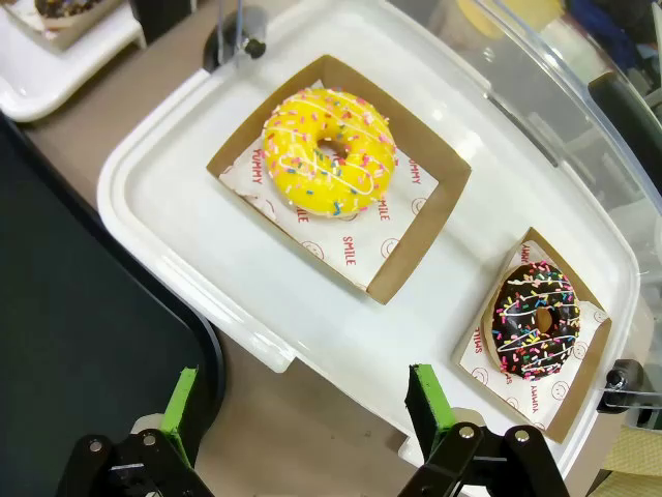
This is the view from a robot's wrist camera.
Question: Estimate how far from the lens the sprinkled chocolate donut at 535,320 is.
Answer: 250 mm.

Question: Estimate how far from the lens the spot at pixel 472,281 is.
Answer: 284 mm.

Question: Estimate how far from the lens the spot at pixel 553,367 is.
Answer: 248 mm.

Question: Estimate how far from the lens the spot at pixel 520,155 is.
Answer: 318 mm.

